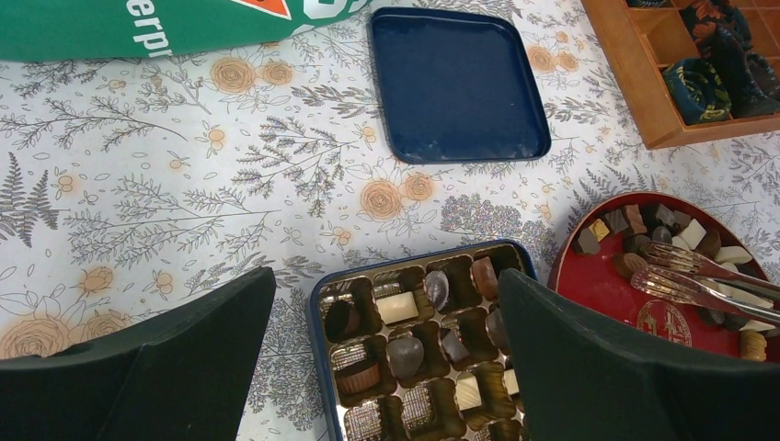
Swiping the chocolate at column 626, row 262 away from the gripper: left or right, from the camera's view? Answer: Right
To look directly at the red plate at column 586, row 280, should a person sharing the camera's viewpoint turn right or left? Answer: Right
